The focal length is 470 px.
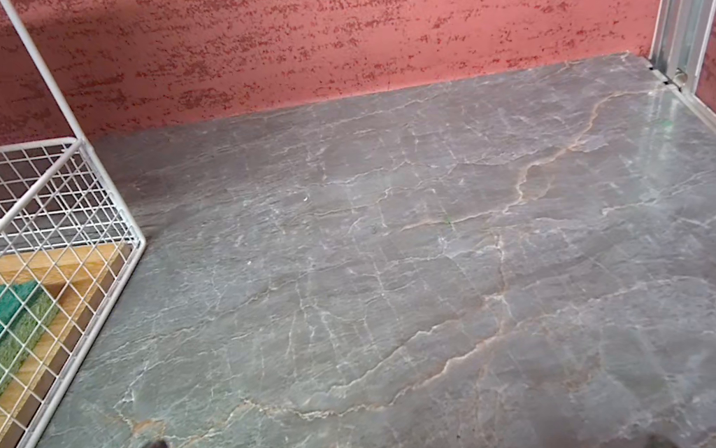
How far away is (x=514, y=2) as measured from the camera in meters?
0.414

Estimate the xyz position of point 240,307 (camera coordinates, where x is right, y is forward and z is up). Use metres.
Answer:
(-0.066, 0.282, -0.044)

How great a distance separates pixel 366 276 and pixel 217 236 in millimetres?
117

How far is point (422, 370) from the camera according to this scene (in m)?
0.227

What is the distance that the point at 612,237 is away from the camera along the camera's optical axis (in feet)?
0.854

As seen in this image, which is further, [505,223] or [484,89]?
[484,89]

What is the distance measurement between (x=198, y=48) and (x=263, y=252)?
0.780ft

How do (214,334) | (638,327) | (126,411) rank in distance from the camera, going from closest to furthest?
(638,327)
(126,411)
(214,334)

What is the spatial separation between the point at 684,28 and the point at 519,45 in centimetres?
14.5

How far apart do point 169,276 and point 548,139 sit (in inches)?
10.90

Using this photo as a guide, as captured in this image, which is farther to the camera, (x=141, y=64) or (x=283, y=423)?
(x=141, y=64)

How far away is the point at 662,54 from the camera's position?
1.385ft

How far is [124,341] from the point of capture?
0.924 ft

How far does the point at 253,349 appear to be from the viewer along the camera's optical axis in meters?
0.258

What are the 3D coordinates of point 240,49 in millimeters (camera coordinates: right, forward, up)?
(-108, 450, 155)

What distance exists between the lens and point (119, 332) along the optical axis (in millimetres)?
287

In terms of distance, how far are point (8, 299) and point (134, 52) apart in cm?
26.3

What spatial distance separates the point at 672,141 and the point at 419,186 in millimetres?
177

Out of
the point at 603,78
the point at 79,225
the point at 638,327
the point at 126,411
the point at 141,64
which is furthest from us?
the point at 141,64

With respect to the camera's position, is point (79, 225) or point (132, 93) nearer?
point (79, 225)

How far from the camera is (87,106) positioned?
0.494 metres

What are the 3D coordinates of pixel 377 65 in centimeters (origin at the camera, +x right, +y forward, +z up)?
(2.0, 45.6, 14.6)

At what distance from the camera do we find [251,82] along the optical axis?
473 millimetres
